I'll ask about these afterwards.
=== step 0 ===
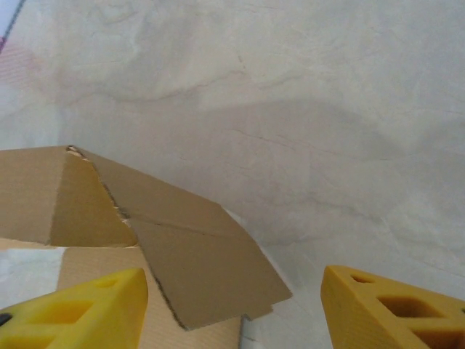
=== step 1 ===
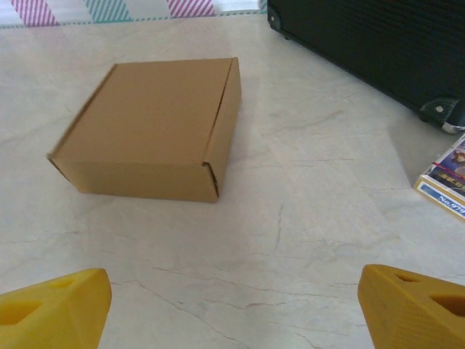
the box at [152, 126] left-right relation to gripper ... Left.
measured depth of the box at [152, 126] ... 26.0cm.
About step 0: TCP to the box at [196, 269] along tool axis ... 2.6cm.
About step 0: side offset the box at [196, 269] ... Left: 1.6cm.
